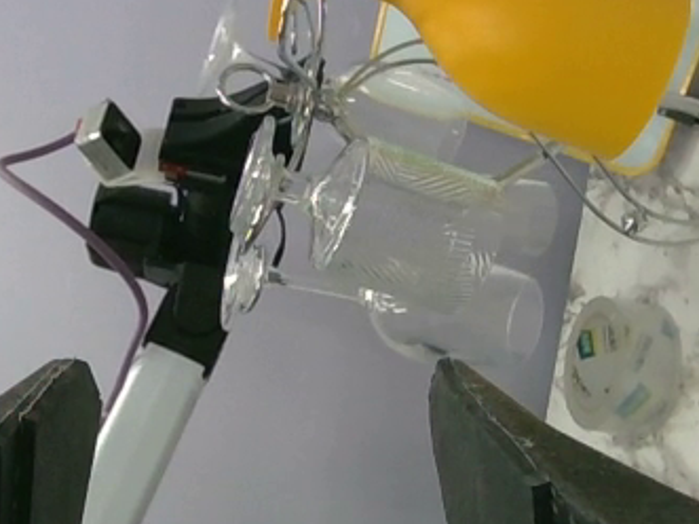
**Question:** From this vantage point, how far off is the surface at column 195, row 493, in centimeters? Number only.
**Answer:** 87.3

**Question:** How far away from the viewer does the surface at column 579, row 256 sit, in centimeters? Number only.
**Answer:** 85.4

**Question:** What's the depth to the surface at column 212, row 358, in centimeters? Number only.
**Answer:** 61.7

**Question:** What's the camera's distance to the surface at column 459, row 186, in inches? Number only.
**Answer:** 14.8

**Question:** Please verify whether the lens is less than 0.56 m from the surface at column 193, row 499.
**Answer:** No

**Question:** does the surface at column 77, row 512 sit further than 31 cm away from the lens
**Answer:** No

